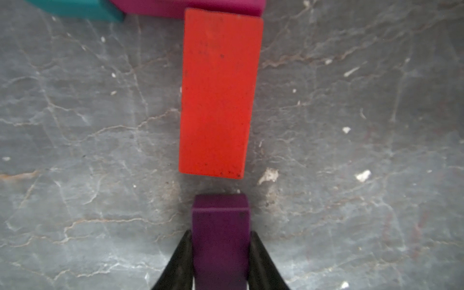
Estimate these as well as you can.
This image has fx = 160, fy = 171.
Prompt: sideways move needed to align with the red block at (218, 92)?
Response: 0.3 cm to the left, roughly.

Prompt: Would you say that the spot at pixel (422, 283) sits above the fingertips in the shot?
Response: No.

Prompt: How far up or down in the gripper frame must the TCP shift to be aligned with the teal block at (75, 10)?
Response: Target offset 10.4 cm up.

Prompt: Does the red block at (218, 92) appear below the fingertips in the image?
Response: No.

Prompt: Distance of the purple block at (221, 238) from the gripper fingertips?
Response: Around 2.0 cm, I'd say.

